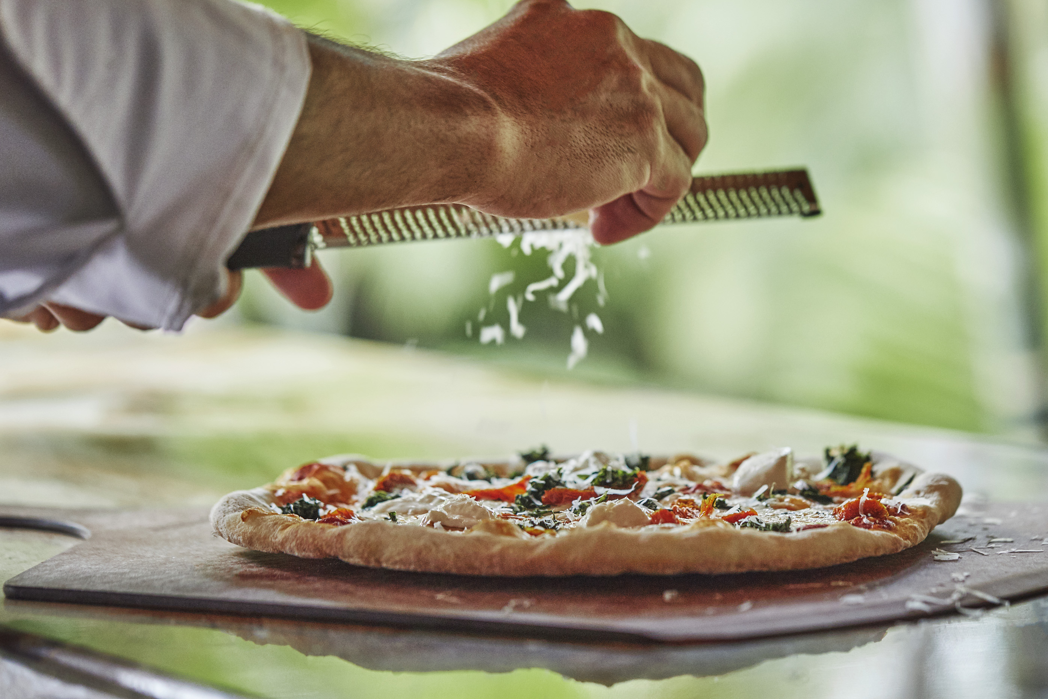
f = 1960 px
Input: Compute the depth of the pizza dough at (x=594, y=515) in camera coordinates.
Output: Close to 729 mm.
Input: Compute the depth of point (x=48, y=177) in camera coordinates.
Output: Close to 594 mm.
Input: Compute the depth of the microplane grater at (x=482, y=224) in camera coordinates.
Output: Close to 863 mm.
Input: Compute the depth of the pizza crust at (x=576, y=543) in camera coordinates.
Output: Close to 677 mm.
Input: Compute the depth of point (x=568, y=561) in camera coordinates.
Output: Close to 675 mm.
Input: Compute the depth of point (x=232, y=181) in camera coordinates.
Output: Close to 615 mm.
